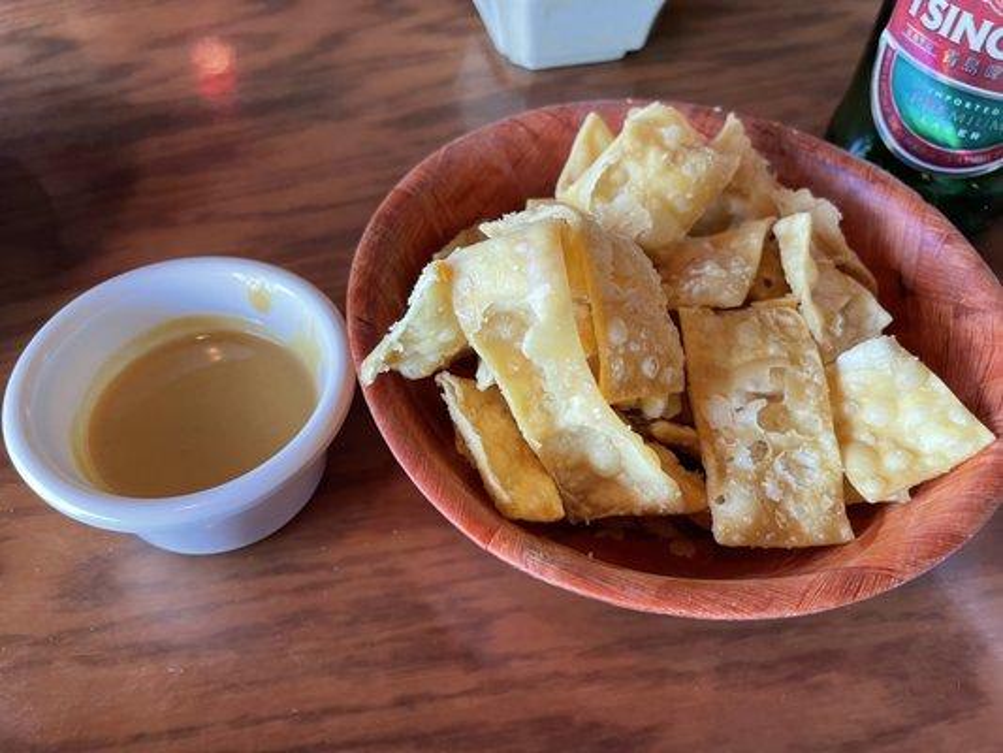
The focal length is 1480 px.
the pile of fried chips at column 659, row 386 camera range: 31.4 centimeters
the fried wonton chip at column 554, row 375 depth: 31.2 centimeters
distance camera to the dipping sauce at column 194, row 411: 34.6 centimeters
